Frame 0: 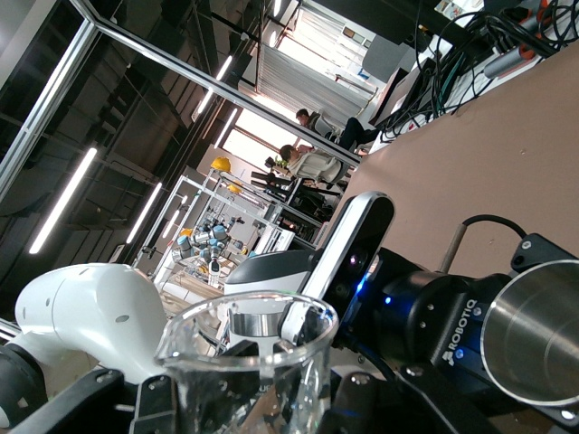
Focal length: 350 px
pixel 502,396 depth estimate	15.8 centimetres.
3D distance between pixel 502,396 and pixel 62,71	157.3 centimetres.
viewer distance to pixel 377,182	105.6 centimetres.
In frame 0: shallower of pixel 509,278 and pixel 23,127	Pixel 509,278.
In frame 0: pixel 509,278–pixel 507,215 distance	31.9 centimetres.
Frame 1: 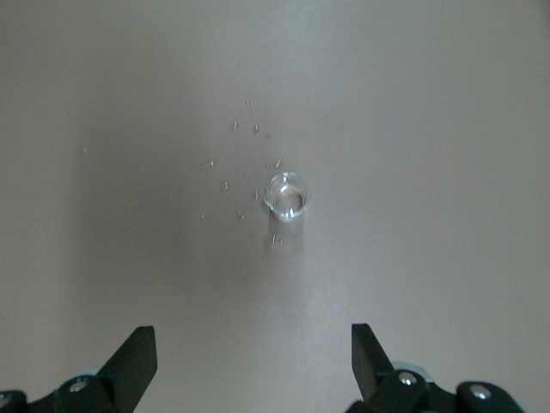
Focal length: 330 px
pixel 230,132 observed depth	45.2 centimetres.
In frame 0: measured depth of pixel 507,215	44.7 centimetres.
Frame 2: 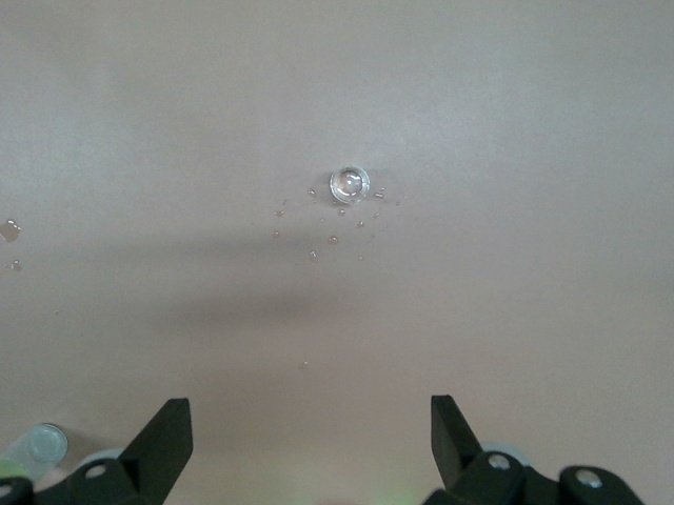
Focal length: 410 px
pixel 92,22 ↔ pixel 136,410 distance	58.1 centimetres.
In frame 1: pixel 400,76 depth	46.0 centimetres.
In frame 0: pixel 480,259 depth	45.5 centimetres.
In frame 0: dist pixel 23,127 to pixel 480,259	148.8 centimetres.
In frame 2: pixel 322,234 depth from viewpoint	60.2 centimetres.
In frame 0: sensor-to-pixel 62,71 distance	126.6 centimetres.
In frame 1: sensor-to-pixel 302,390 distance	39.6 centimetres.
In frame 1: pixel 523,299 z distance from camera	40.8 centimetres.
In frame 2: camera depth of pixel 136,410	66.0 centimetres.
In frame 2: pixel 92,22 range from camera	55.1 centimetres.
